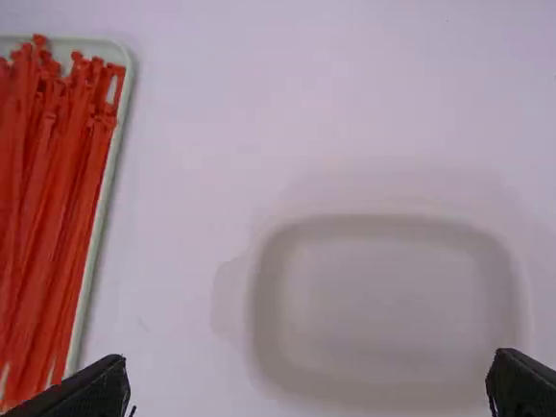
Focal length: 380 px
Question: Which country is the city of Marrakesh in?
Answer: Morocco.

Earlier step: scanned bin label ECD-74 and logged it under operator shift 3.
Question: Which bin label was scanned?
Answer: The scanned bin label was ECD-74.

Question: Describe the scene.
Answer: A pale, rounded rectangular dish that looks empty sits on a white surface at the lower right. At the left edge, a light-coloured tray holds a bunch of thin red strips that look like cable ties. Dark gripper tips show at the two lower corners.

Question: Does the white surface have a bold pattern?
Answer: No, the white surface looks plain.

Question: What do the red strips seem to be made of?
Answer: Plastic.

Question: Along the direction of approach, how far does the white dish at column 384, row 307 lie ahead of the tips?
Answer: 16.9 cm

